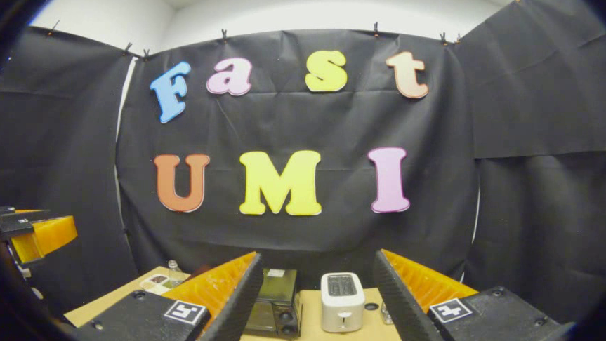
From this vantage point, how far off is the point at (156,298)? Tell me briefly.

I'd estimate 65 millimeters.

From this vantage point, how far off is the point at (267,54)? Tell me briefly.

I'd estimate 999 millimeters.

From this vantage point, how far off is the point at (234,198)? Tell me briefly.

I'd estimate 943 millimeters.

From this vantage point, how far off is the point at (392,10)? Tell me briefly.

I'd estimate 1012 millimeters.

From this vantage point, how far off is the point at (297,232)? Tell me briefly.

I'd estimate 906 millimeters.

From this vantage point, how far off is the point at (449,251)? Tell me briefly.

I'd estimate 826 millimeters.

